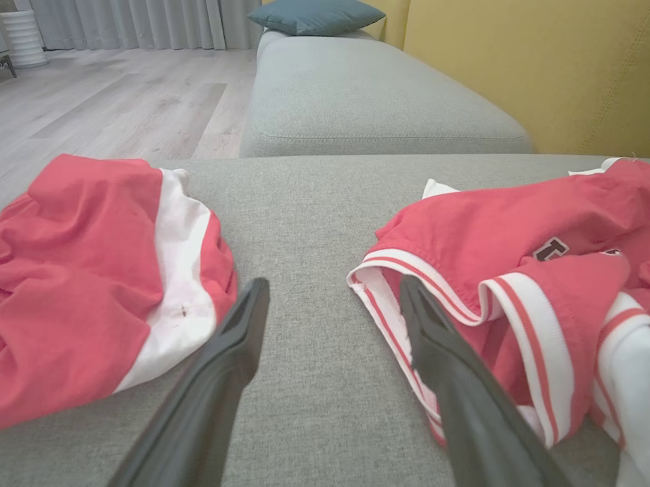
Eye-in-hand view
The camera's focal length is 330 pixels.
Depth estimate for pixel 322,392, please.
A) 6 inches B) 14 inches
A) 6 inches

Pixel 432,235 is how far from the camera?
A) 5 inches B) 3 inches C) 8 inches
C) 8 inches

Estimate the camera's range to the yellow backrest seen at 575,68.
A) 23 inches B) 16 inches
A) 23 inches

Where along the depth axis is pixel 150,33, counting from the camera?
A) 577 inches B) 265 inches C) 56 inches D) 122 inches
D) 122 inches

